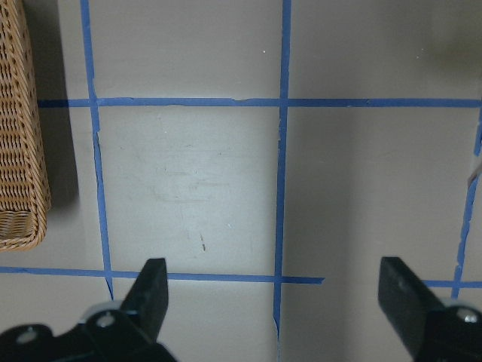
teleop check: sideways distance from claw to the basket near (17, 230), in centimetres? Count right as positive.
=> -29.6
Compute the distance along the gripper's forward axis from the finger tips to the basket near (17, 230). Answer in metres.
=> 0.250
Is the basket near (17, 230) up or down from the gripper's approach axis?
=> down
